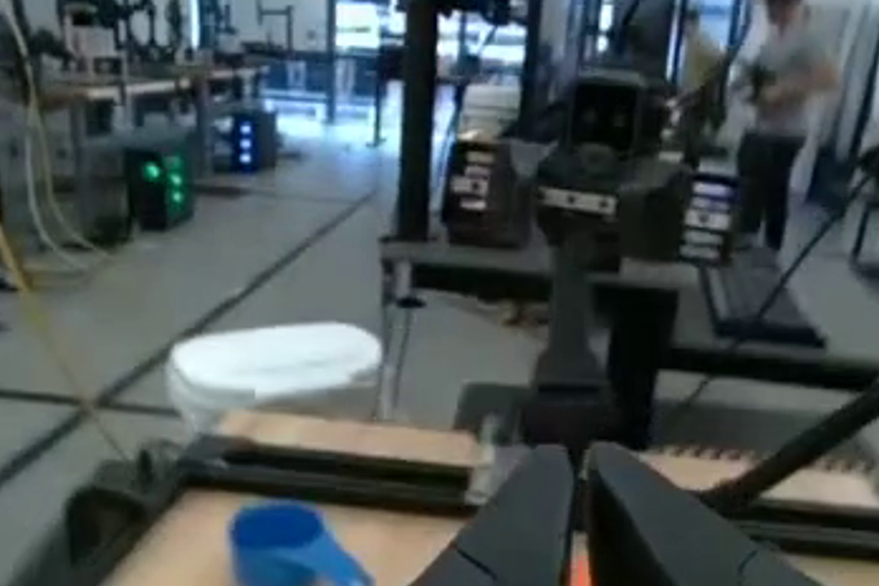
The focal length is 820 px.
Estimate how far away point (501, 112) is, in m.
1.372
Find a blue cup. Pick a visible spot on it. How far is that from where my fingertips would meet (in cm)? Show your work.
Where the fingertips would meet: pixel (579, 489), depth ≈ 11.0 cm
Blue cup: pixel (286, 549), depth ≈ 65.4 cm
Ahead = object depth − fingertip depth = 65.4 − 11.0 = 54.4 cm
Right of the fingertips ≈ -18.4 cm
Down from the fingertips ≈ 14.3 cm
Distance = √(ahead² + right² + down²) = √(54.4² + (-18.4)² + 14.3²) = 59.2 cm
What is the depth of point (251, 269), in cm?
439.7
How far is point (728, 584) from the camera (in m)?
0.067
